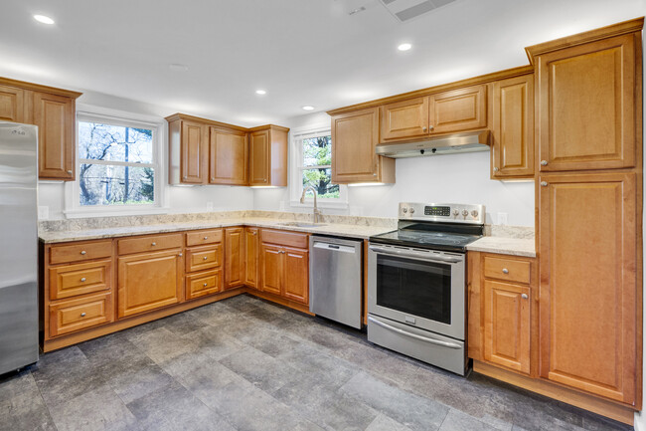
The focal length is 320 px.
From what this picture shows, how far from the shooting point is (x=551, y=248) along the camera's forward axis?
203 centimetres

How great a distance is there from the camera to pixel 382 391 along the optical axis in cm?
213

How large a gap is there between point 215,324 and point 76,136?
2.45 metres

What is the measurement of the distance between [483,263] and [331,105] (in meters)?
2.49

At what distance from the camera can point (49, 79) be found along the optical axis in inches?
117

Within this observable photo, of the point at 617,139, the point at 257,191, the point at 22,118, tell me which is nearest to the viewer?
the point at 617,139

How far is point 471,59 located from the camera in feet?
8.05

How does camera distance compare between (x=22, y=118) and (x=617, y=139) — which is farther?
(x=22, y=118)

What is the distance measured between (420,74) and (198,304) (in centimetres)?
338

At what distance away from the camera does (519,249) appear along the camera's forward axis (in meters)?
2.17

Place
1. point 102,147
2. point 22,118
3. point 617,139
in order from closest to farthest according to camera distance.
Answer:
point 617,139, point 22,118, point 102,147

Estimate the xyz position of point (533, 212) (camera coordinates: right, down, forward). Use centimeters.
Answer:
(175, -2, 265)

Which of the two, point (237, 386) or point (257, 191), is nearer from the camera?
point (237, 386)

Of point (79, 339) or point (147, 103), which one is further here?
point (147, 103)

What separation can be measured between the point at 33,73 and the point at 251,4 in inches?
94.2

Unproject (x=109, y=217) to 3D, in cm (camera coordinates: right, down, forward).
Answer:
(-233, 2, 347)

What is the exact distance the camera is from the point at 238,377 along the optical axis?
7.52 ft

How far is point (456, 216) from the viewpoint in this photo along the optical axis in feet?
9.78

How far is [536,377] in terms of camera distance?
2.09m

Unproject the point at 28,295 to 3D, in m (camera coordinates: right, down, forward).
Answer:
(-2.19, 0.59, 2.36)

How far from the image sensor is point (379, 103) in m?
3.20

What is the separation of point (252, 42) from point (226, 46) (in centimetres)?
22

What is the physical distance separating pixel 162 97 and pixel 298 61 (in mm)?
1863
